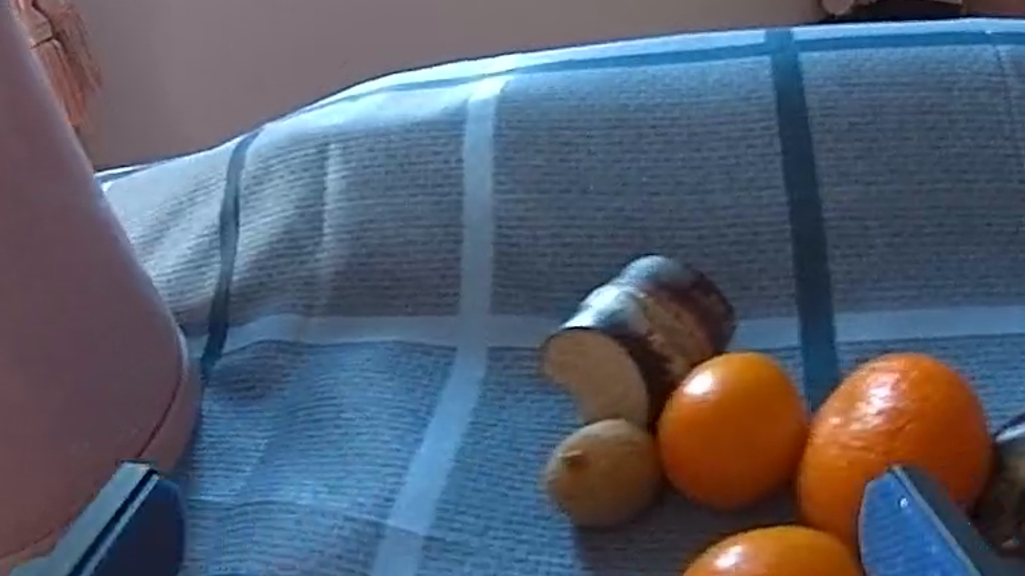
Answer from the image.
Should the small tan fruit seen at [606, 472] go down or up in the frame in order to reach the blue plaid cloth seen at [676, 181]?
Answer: up
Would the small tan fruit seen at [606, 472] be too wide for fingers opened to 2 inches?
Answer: no
